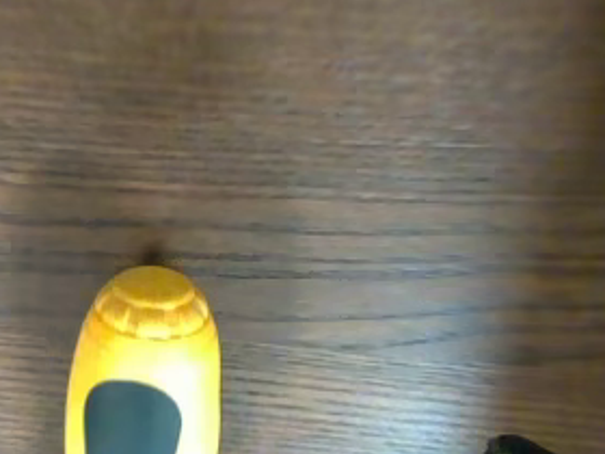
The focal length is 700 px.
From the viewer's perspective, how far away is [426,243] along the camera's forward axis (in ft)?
0.512

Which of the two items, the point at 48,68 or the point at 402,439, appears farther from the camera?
the point at 402,439

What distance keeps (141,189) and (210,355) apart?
0.038 meters

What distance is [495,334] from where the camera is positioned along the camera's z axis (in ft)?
0.540

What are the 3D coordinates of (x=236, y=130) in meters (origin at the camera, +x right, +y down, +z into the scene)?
(-0.014, -0.019, 0.142)

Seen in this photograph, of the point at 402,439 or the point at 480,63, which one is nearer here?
the point at 480,63

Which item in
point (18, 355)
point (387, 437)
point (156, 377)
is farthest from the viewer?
point (387, 437)

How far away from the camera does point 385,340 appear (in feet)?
0.527

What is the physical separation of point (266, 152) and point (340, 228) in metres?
0.022

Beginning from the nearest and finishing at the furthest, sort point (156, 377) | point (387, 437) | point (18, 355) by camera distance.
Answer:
point (156, 377)
point (18, 355)
point (387, 437)

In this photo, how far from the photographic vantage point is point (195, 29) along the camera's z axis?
136 millimetres

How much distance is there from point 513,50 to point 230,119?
0.186ft

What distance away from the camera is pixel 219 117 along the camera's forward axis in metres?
0.141

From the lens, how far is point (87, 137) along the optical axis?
0.136m

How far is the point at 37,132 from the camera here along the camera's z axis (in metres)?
0.134

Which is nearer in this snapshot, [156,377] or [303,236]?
[156,377]

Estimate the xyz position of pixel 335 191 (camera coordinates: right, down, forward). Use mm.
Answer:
(6, -7, 149)

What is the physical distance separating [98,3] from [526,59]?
8.4 cm

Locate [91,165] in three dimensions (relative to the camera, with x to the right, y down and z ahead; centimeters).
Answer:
(-4.3, -1.3, 13.8)

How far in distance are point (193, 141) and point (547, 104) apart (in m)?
0.071

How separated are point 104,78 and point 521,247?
9.4 centimetres

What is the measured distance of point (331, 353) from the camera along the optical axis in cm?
15.9

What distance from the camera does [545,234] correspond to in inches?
6.31
